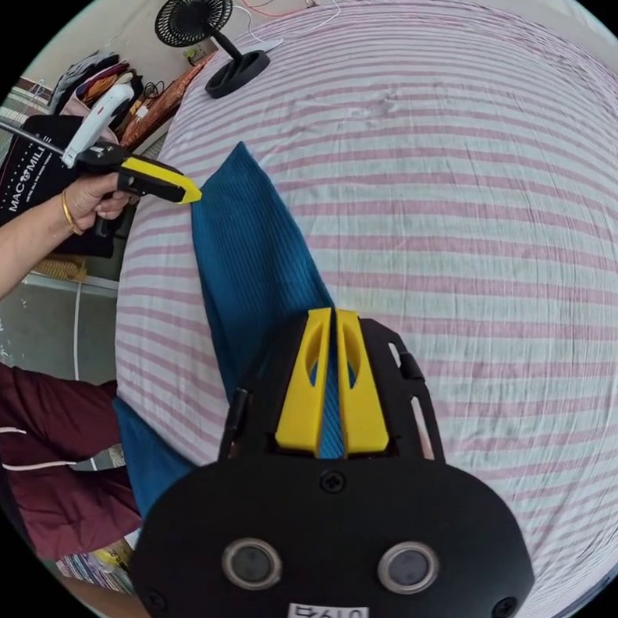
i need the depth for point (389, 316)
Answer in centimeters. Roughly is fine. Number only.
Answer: 18
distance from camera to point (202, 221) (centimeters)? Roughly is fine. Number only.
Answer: 29
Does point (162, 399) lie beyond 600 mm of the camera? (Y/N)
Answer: N
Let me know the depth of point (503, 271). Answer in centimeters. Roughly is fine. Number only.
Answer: 14
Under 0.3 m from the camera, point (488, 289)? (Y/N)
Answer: Y
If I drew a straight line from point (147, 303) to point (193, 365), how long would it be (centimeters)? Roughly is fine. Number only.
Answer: 17
